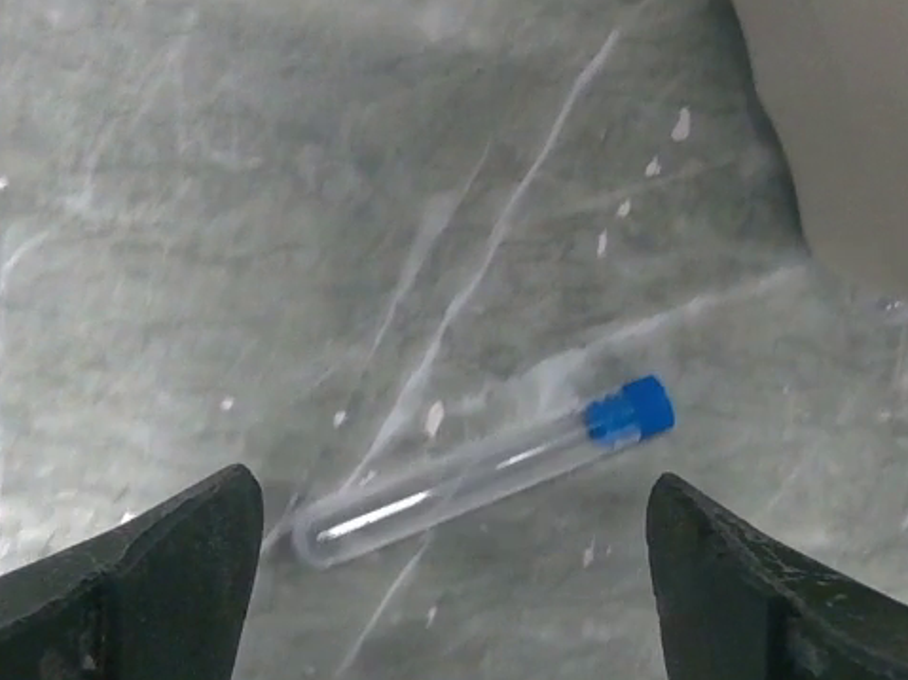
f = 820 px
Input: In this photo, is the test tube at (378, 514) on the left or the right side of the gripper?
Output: left
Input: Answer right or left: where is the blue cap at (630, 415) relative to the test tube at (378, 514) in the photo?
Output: right
